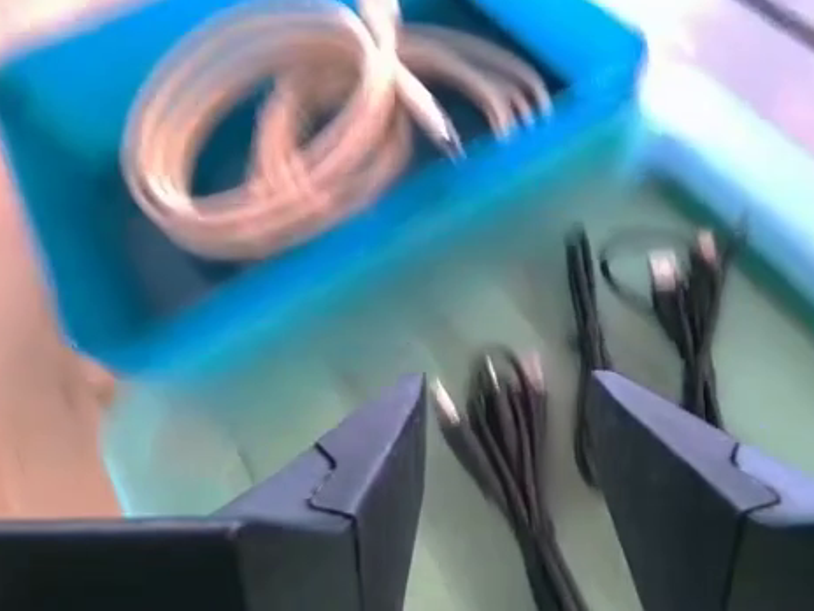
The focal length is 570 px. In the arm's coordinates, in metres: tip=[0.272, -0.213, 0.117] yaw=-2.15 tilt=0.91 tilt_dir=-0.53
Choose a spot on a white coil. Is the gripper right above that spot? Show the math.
White coil: pixel (342, 64)
Spot straight below the gripper: (512, 513)
Error right in the picture ≈ -0.082 m
Error up in the picture ≈ 0.230 m
Picture right, in the arm's axes = (cos(yaw), sin(yaw)) = (cos(-2.15), sin(-2.15)) = (-0.547, -0.837)
Picture up, in the arm's axes = (-sin(yaw), cos(yaw)) = (0.837, -0.547)
Move = error right × picture right + error up × picture up = -0.082 × (-0.547, -0.837) + 0.230 × (0.837, -0.547) = (0.237, -0.057) m
Target = tip + move = (0.272, -0.213) + (0.237, -0.057) = (0.509, -0.270) m
Distance to move = √(0.237² + (-0.057)²) = 0.244 m
Lined up (within 0.02 m)? 0.244 ≥ 0.02, so no
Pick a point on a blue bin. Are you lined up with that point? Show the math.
Blue bin: pixel (153, 304)
Spot straight below the gripper: (512, 513)
Error right in the picture ≈ -0.167 m
Error up in the picture ≈ 0.098 m
Picture right, in the arm's axes = (cos(yaw), sin(yaw)) = (cos(-2.15), sin(-2.15)) = (-0.547, -0.837)
Picture up, in the arm's axes = (-sin(yaw), cos(yaw)) = (0.837, -0.547)
Move = error right × picture right + error up × picture up = -0.167 × (-0.547, -0.837) + 0.098 × (0.837, -0.547) = (0.173, 0.086) m
Target = tip + move = (0.272, -0.213) + (0.173, 0.086) = (0.445, -0.127) m
Distance to move = √(0.173² + 0.086²) = 0.193 m
Lined up (within 0.02 m)? 0.193 ≥ 0.02, so no
